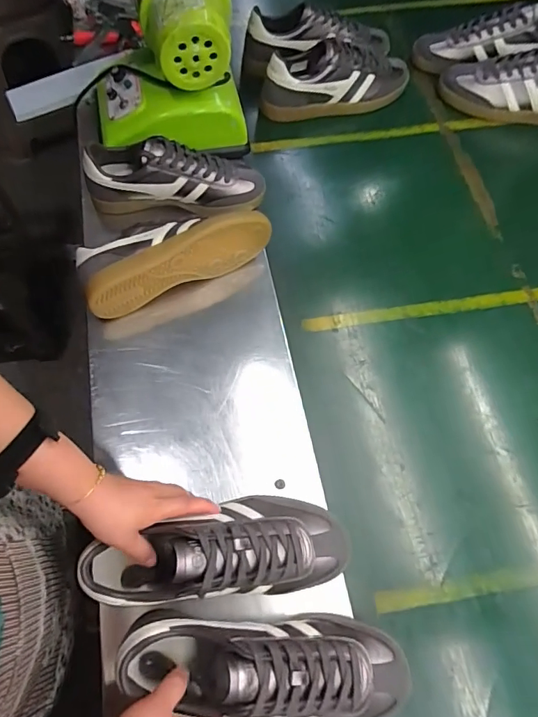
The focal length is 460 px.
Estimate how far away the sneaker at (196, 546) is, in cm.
46.6
